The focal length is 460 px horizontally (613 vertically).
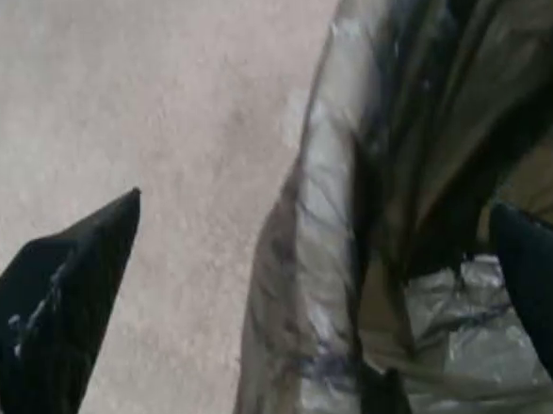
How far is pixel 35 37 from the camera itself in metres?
0.43

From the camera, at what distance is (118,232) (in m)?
0.12

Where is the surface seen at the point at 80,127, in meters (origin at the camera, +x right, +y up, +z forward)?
(-0.171, 0.052, 0.401)

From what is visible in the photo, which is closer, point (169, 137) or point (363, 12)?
point (363, 12)

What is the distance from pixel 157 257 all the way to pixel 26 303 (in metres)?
0.28

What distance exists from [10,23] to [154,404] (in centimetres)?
31.5

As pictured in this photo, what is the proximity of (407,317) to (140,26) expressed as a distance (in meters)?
0.31

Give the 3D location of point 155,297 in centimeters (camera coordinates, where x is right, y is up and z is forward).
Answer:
(-9.2, -5.2, 35.0)

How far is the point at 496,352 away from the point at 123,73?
1.158 feet

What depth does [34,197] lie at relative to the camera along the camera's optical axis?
0.38 m

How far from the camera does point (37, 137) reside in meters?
0.40

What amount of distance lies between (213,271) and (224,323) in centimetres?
3.2

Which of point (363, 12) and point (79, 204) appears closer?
point (363, 12)

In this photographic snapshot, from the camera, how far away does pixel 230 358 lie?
13.11 inches

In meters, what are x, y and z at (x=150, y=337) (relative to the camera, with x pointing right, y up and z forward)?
(-0.094, -0.073, 0.341)

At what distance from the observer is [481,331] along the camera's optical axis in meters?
0.33

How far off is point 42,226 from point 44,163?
1.75 inches

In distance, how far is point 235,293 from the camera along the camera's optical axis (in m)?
0.35

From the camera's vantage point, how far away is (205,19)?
1.422ft

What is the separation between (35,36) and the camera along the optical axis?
0.43 metres
